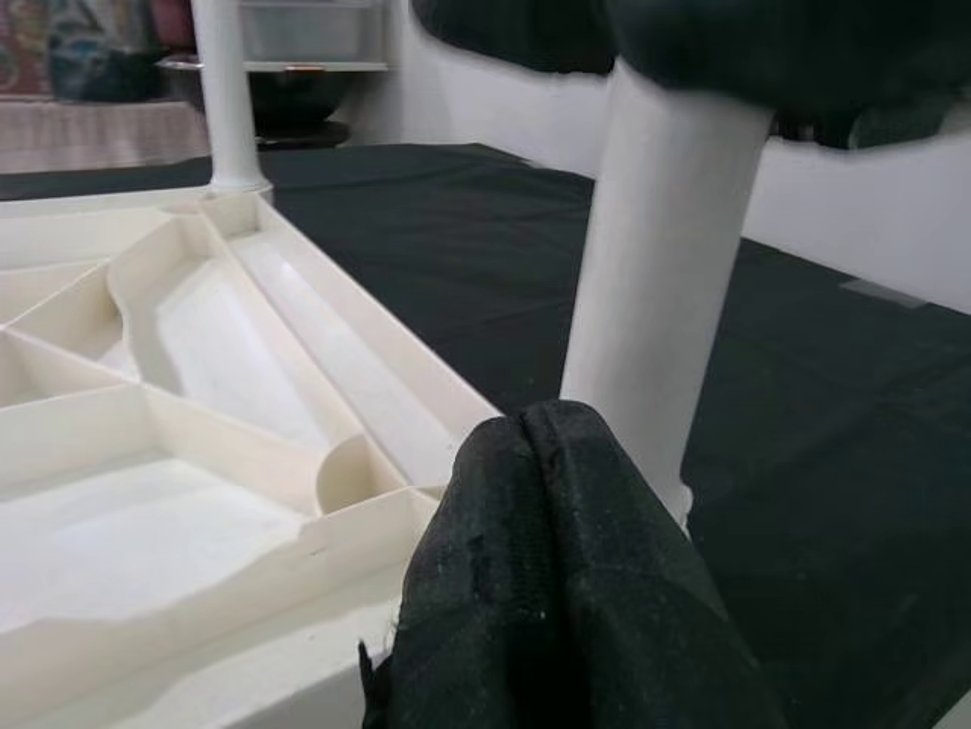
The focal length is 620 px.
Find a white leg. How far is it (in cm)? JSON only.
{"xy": [683, 152], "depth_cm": 16.0}
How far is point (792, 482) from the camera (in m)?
0.305
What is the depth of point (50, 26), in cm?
103.2
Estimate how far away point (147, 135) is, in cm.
119.7
